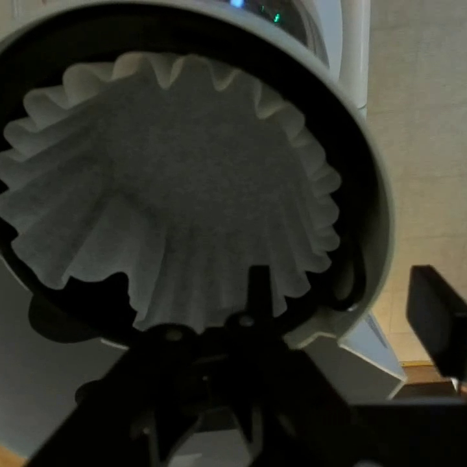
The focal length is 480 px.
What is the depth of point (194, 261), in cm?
22.3
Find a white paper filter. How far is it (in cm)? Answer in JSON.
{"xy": [168, 176], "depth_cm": 21.8}
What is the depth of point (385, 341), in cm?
21.9
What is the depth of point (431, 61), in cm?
128.3
